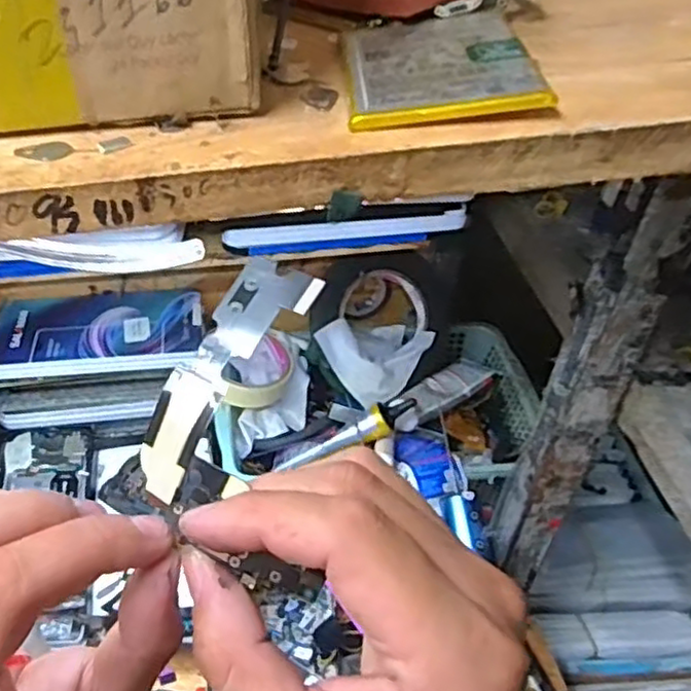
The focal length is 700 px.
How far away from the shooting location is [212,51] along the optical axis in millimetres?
254

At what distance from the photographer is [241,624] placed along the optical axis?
0.179m

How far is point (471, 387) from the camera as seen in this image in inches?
26.01

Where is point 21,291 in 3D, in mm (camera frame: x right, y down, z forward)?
(-302, -50, 615)

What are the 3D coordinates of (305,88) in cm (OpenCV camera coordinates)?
(-1.9, -9.7, 29.3)

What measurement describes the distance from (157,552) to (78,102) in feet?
0.551

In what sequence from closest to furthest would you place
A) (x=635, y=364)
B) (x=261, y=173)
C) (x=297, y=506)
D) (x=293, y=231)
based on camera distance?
(x=297, y=506) → (x=261, y=173) → (x=635, y=364) → (x=293, y=231)

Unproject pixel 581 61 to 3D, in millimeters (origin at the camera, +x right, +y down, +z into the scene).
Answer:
(82, -102, 308)

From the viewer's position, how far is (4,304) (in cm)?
60.1

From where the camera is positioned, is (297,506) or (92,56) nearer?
(297,506)

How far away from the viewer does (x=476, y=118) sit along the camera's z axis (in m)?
0.262

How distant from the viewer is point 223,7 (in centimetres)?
24.6

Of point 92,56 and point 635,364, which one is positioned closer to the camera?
point 92,56

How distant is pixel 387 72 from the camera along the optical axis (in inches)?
11.36

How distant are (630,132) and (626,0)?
0.129 m

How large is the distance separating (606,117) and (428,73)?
0.204 ft

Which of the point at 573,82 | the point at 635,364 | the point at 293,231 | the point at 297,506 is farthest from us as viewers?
the point at 293,231

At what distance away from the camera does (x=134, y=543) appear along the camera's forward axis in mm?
180

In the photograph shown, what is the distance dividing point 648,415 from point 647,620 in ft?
1.067

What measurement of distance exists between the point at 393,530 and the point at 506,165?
14.3cm

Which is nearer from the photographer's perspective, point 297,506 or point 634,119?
point 297,506

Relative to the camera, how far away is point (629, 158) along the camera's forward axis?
0.269 metres

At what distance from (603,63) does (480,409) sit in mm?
422
